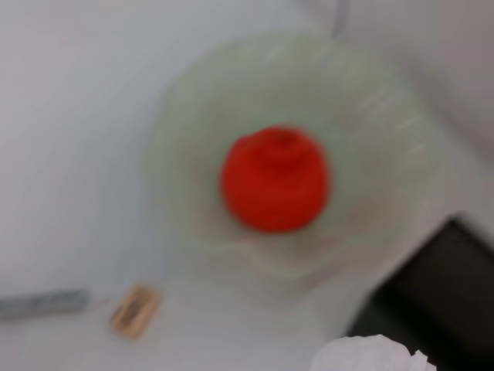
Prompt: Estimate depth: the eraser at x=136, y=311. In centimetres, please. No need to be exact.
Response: 33 cm

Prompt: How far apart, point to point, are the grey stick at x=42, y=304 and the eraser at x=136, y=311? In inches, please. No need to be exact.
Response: 3 in

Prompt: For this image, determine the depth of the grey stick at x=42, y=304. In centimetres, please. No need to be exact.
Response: 34 cm

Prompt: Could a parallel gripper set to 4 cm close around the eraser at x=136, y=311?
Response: yes

